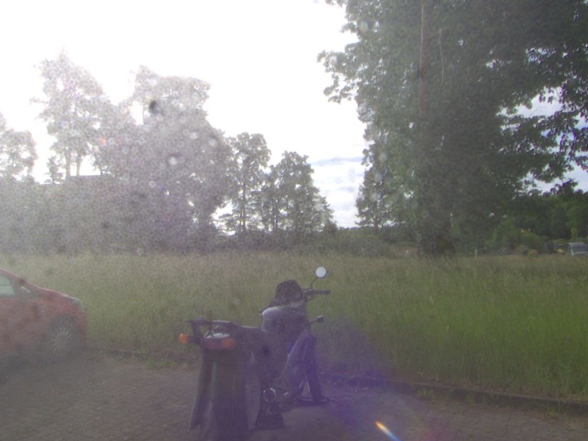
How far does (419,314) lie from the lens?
7.54m

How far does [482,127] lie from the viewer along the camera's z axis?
20.8m

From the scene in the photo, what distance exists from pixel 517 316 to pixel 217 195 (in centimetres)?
4793

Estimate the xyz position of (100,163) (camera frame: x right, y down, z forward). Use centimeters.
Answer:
(-2358, -669, 6524)

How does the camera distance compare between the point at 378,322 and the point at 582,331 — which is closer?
the point at 582,331

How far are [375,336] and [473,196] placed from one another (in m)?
13.9

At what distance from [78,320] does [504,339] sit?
5.44 m

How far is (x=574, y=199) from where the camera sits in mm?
27289

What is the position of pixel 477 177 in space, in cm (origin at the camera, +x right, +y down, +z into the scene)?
(633, -144, 2065)

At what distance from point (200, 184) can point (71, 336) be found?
58747mm

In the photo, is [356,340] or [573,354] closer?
[573,354]

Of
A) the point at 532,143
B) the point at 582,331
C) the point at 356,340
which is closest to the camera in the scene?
the point at 582,331

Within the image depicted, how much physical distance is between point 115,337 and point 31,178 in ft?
231

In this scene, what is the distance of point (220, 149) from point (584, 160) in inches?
1324

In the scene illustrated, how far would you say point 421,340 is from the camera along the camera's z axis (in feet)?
21.7

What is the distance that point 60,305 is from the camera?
23.5 feet

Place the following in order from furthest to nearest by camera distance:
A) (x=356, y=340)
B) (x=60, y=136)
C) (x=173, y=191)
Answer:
(x=173, y=191) → (x=60, y=136) → (x=356, y=340)

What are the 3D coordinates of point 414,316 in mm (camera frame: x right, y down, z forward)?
(1418, 1123, 6922)

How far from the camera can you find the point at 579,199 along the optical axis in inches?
1086

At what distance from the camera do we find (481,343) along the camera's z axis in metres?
6.39

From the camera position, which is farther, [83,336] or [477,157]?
[477,157]

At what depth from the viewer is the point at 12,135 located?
236ft

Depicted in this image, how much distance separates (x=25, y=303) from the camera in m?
6.64
